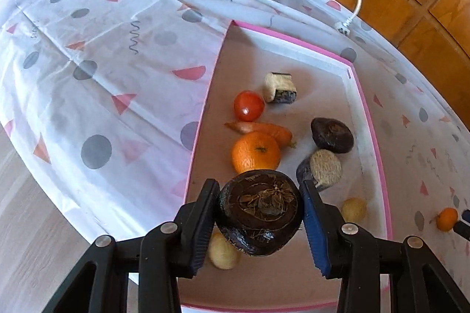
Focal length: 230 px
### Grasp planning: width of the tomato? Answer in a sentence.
The real width of the tomato is roughly 2.9 centimetres.

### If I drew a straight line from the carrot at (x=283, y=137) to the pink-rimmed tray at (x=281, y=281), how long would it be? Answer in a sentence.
The direct distance between the carrot at (x=283, y=137) and the pink-rimmed tray at (x=281, y=281) works out to 12.8 centimetres.

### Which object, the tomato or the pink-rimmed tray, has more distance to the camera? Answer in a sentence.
Seen from the camera, of the tomato and the pink-rimmed tray the further one is the tomato.

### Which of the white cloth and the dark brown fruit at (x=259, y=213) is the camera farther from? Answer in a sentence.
Comparing the white cloth with the dark brown fruit at (x=259, y=213), the object at greater depth is the white cloth.

